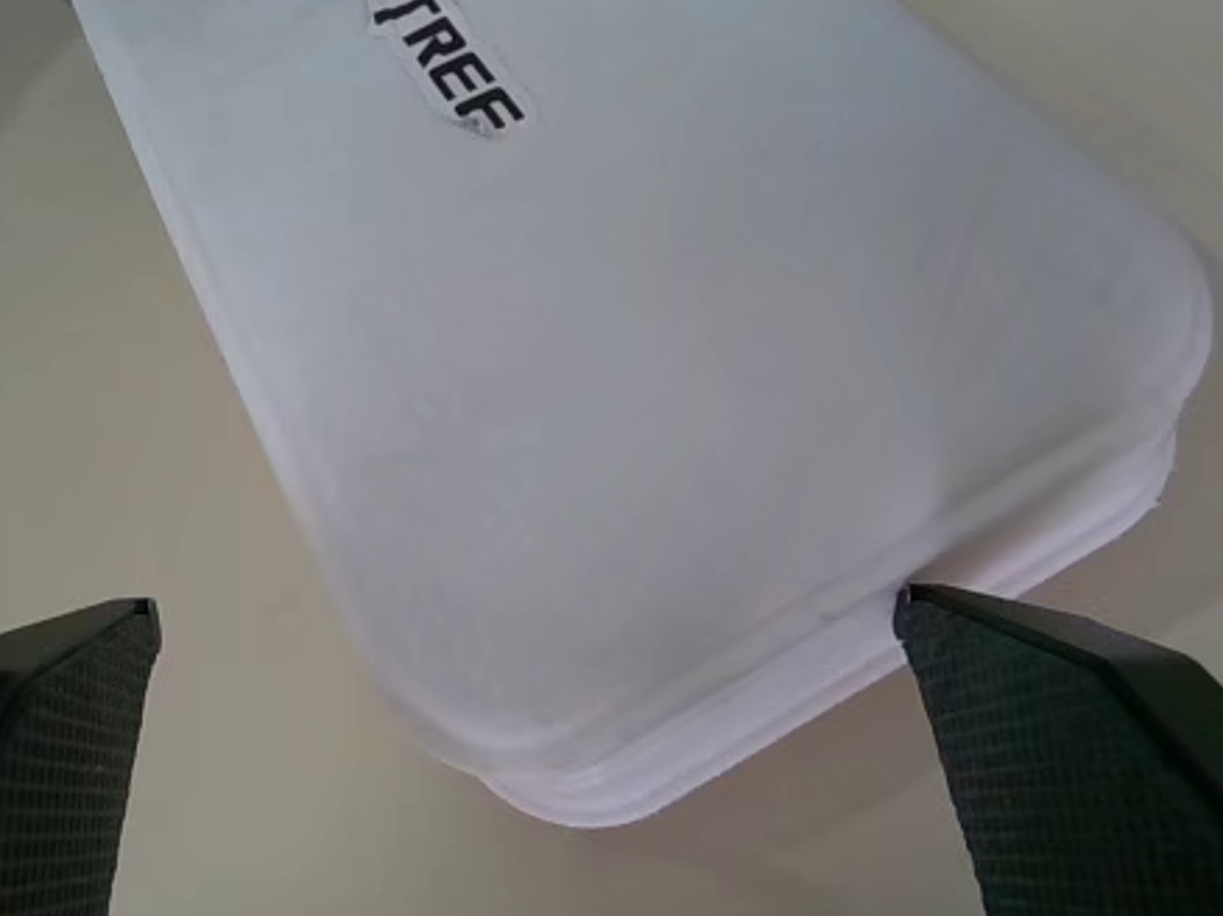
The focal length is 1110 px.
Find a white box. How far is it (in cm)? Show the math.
Pixel: (688, 280)
Edges: (247, 408), (909, 13)
Apparent size = √((909 - 247)² + (408 - 13)²) = 771 px
True size ≈ 8.4 cm
Depth = focal length × true size / apparent size = 1110 × 8.4 / 771 = 12.1 cm
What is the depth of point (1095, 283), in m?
0.097
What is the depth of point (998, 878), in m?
0.086
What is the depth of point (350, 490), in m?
0.112
